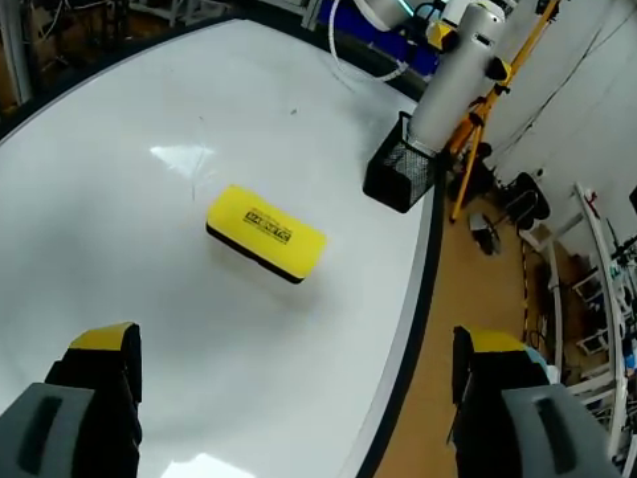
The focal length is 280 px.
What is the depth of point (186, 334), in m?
0.20
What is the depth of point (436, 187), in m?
0.43
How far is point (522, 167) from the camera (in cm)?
201.1
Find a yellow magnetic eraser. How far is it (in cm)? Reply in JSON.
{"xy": [244, 221], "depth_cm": 25.3}
